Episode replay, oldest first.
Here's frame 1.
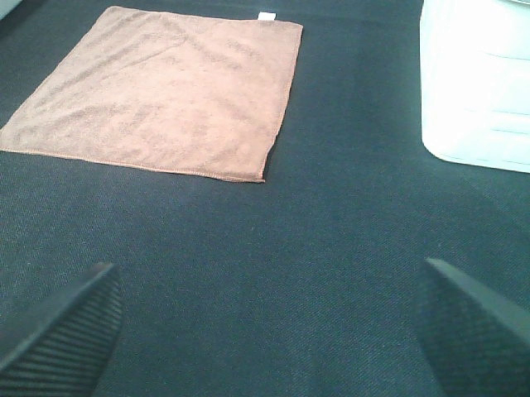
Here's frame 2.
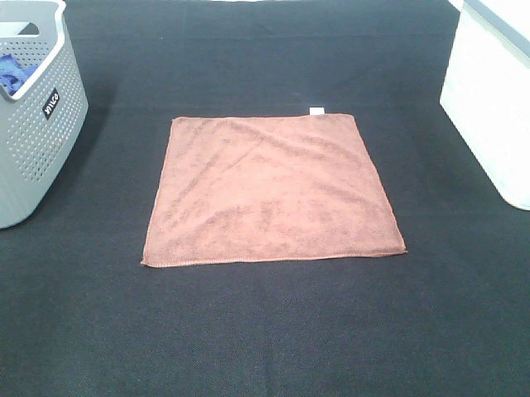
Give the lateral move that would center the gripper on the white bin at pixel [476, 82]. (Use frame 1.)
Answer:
7.6 inches right
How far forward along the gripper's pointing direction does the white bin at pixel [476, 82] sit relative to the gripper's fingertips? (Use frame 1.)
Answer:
10.8 inches
